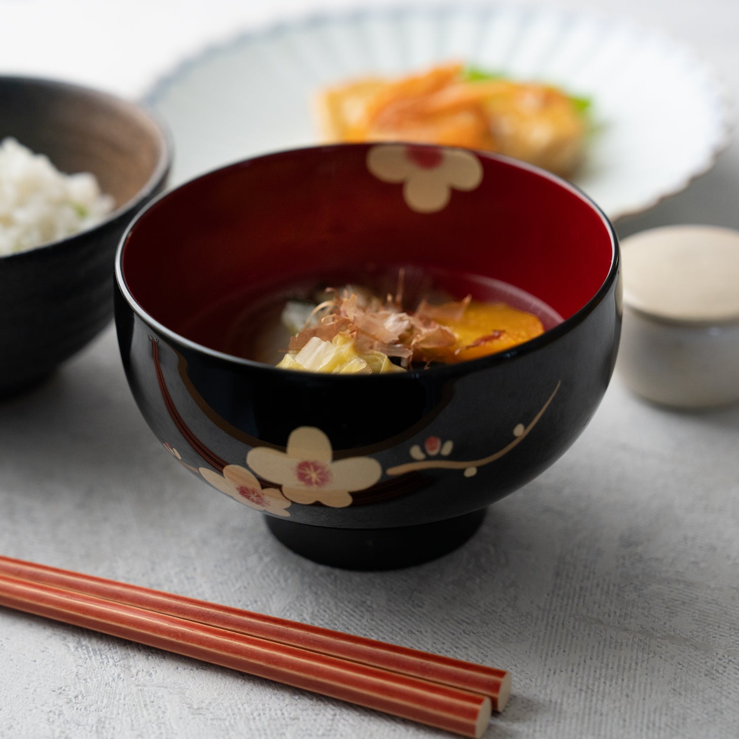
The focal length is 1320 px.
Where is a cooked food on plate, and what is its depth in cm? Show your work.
Pixel: (461, 114)
Edges: (317, 100), (587, 127)
Span in the image = sqrt((587 - 317)**2 + (127 - 100)**2) = 271 px
Physical span ~ 10.6 cm
Depth = focal length * physical span / span in the image = 1320 * 10.6 / 271 = 51.6 cm
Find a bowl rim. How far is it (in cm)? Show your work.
Pixel: (385, 378)
Edges: (115, 278), (614, 282)
Span in the image = sqrt((614 - 115)**2 + (282 - 278)**2) = 499 px
Physical span ~ 10.6 cm
Depth = focal length * physical span / span in the image = 1320 * 10.6 / 499 = 28.0 cm
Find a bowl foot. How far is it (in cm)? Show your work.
Pixel: (375, 542)
Edges: (278, 539), (477, 528)
Span in the image = sqrt((477 - 278)**2 + (539 - 528)**2) = 199 px
Physical span ~ 4.9 cm
Depth = focal length * physical span / span in the image = 1320 * 4.9 / 199 = 32.5 cm
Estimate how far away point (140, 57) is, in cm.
65.0
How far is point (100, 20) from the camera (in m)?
0.708
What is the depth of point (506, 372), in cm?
27.5
